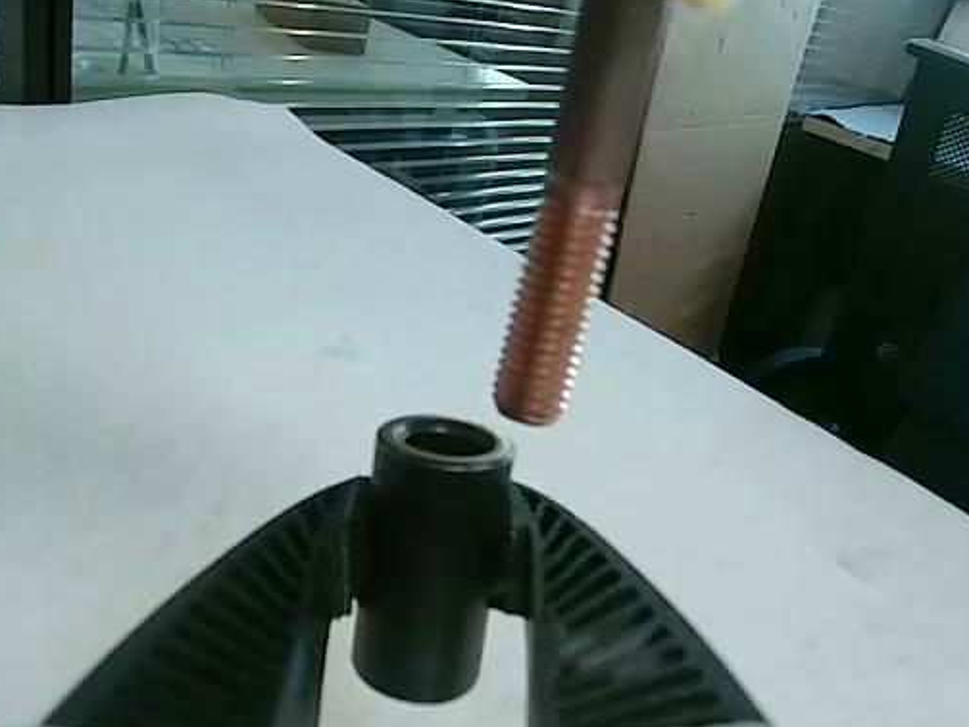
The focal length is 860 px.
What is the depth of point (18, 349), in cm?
36.0
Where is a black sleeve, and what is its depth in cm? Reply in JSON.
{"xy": [433, 576], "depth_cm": 12.3}
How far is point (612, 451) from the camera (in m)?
0.405
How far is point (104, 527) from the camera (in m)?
0.290
